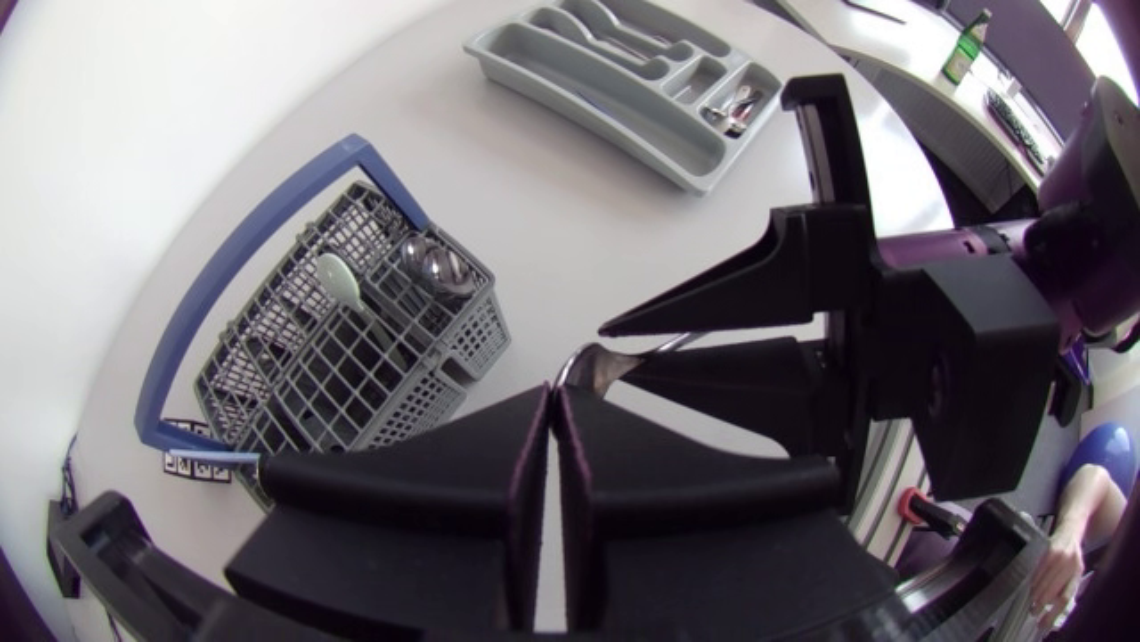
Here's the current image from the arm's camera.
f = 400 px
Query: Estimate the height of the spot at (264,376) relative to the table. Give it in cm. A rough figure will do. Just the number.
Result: 12
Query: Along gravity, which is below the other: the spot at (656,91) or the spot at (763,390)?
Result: spot at (656,91)
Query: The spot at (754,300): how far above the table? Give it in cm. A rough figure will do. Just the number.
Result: 23
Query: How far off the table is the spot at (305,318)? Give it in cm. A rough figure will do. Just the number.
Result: 11
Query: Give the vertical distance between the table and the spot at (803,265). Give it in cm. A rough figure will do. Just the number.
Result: 25
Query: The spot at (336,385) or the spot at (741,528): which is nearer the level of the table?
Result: spot at (336,385)
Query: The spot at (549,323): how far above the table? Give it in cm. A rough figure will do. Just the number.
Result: 0
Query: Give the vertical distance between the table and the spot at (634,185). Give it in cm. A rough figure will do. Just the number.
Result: 0
